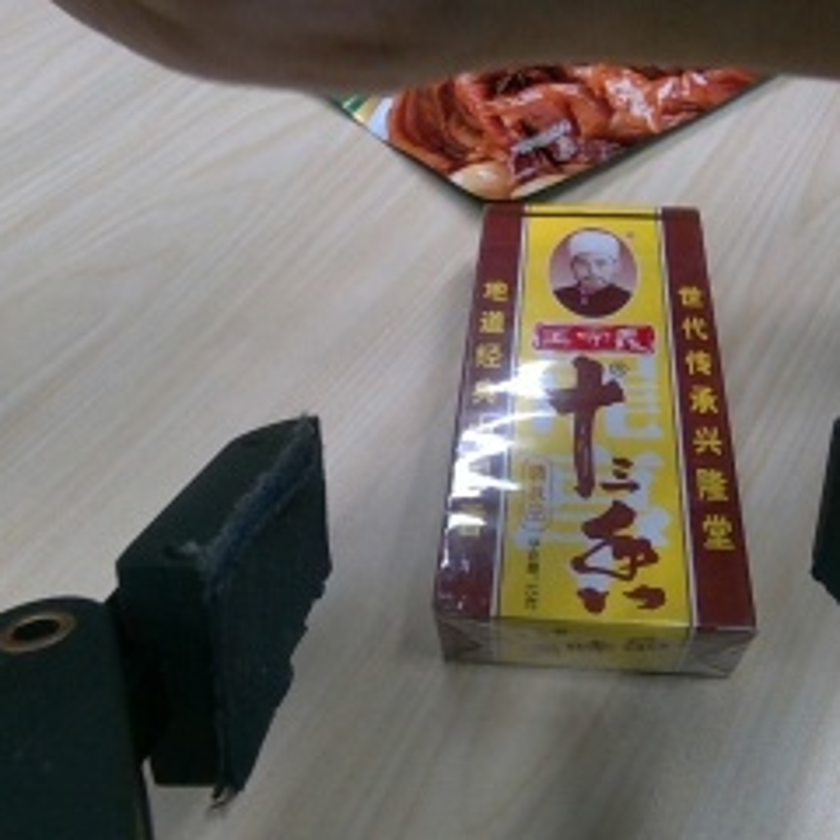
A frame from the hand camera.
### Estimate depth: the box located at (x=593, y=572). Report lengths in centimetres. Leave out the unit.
14.1

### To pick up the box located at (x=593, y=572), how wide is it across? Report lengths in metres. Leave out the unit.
0.057

